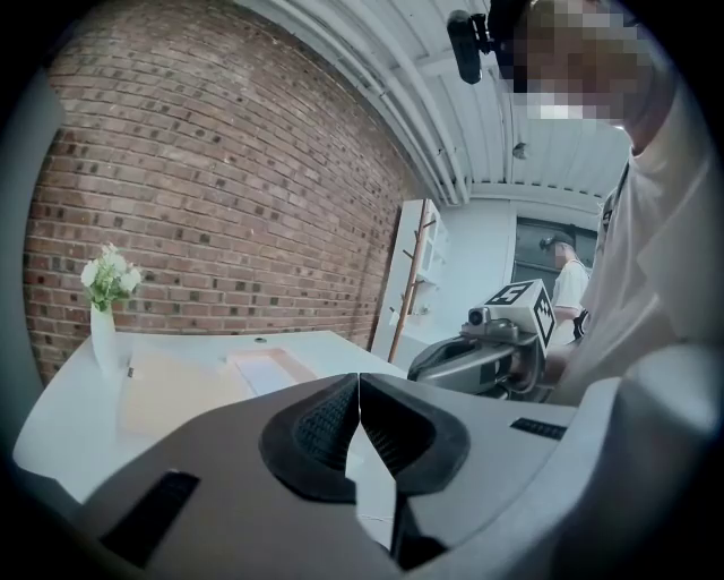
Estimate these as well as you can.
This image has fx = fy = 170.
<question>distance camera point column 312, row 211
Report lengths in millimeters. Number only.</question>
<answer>880</answer>
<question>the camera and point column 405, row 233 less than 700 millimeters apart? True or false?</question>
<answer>false</answer>
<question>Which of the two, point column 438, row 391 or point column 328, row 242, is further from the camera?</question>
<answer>point column 328, row 242</answer>
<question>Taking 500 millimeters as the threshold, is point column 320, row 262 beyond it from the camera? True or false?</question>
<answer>true</answer>
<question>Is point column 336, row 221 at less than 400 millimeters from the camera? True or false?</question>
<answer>false</answer>
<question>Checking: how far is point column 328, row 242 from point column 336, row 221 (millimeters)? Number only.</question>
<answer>150</answer>
